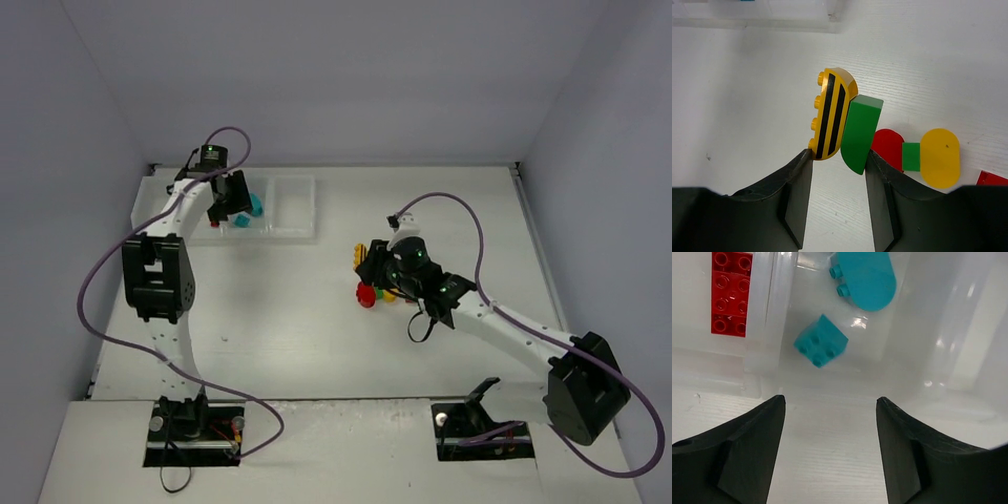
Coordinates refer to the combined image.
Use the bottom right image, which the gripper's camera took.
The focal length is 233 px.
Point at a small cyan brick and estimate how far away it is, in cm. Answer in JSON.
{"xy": [821, 340], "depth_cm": 18.6}
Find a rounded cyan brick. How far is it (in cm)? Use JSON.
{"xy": [866, 267], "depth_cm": 17.0}
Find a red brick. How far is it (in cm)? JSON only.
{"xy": [730, 290], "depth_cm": 17.1}
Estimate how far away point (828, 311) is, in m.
0.207
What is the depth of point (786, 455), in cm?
25.3
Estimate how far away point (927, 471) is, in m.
0.063
